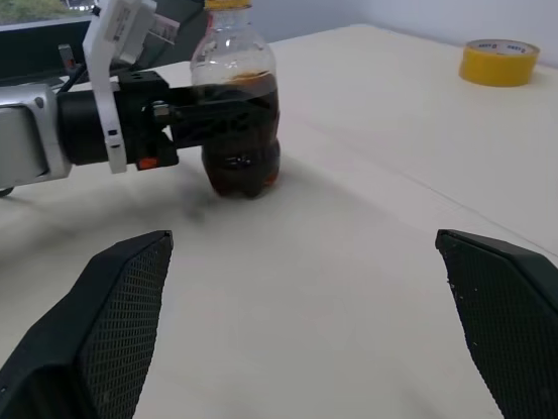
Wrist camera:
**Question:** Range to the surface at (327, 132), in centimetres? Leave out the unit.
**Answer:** 41.9

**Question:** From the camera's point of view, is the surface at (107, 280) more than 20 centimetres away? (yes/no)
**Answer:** no

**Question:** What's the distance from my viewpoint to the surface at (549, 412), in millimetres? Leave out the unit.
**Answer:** 65

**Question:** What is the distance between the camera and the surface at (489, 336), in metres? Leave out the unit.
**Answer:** 0.082

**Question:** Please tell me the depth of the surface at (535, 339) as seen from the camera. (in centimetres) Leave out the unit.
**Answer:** 6.8

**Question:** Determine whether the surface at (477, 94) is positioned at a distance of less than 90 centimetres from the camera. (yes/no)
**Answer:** yes

